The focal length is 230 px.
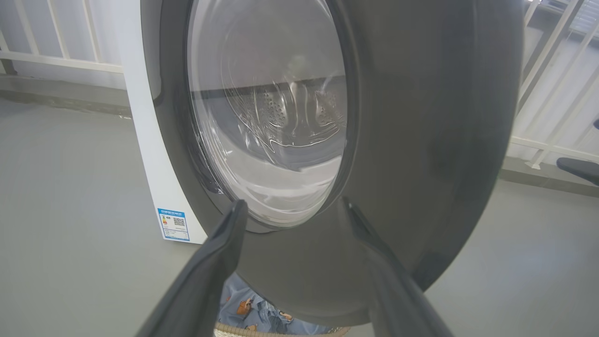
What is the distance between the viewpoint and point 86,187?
0.737 metres

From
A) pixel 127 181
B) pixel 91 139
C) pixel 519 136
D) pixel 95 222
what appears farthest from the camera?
pixel 519 136

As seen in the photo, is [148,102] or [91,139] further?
[91,139]

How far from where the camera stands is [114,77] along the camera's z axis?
1.176 metres

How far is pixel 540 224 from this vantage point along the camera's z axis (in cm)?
97.3

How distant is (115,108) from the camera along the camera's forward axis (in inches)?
44.82

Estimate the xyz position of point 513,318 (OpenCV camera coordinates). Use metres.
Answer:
(0.572, 0.409, 0.583)

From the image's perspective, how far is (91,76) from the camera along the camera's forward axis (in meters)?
1.170

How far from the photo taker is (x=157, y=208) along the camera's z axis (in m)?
0.543

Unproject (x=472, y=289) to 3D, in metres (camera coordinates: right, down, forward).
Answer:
(0.497, 0.358, 0.643)

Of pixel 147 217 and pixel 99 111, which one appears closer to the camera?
pixel 147 217

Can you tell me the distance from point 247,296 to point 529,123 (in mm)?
1539

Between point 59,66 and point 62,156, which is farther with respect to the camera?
point 59,66

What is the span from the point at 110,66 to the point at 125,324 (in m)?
1.178

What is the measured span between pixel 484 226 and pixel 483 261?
22.3 cm

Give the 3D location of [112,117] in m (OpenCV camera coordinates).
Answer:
(-0.982, -0.253, 1.176)

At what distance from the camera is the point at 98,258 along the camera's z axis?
1.788ft

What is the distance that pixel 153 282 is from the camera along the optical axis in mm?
521

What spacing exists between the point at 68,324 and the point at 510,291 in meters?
1.110

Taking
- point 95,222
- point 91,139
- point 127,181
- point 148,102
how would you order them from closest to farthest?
1. point 148,102
2. point 95,222
3. point 127,181
4. point 91,139

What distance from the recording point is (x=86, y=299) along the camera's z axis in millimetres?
463

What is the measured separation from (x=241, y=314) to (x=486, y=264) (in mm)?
782

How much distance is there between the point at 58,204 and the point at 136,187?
0.688 ft
